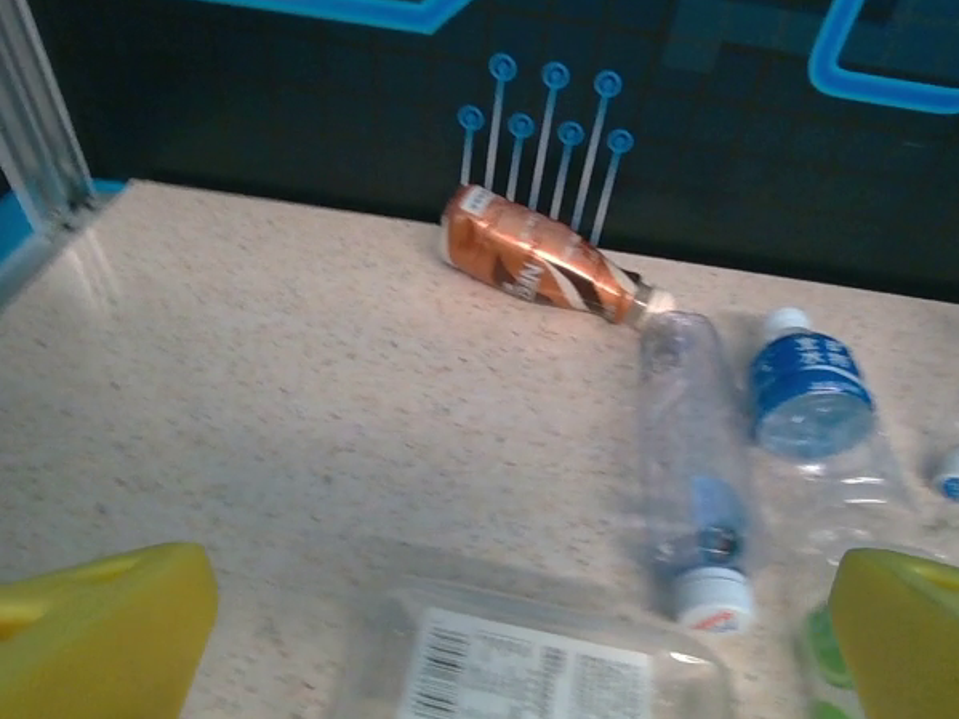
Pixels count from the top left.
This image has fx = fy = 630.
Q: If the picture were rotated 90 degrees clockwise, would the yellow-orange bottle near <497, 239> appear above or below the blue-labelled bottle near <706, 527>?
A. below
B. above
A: B
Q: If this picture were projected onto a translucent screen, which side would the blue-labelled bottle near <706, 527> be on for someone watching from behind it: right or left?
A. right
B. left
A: B
